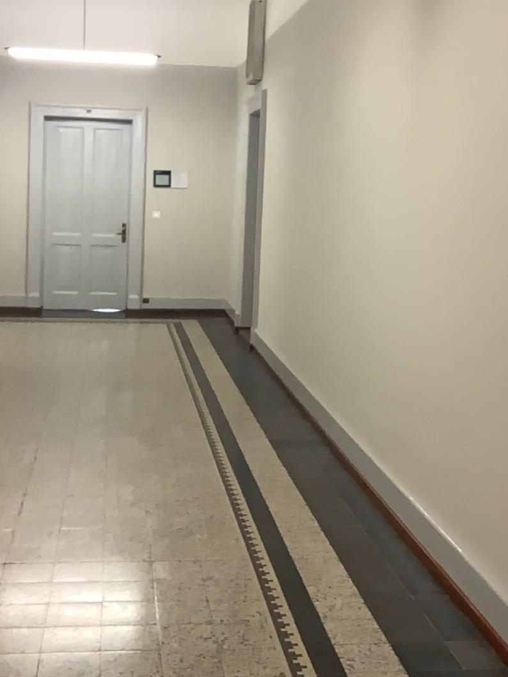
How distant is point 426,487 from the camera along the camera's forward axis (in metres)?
4.60

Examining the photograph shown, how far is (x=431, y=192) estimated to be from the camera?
453 centimetres

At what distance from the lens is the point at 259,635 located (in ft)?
12.1

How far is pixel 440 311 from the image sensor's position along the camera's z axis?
440cm

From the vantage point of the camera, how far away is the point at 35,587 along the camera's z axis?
13.1ft

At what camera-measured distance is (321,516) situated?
502 centimetres

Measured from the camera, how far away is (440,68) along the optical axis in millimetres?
4398

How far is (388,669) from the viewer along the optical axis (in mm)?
3450

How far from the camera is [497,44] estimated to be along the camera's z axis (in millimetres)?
3737

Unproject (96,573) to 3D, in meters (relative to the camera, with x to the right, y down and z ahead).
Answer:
(-0.62, 0.93, 4.15)
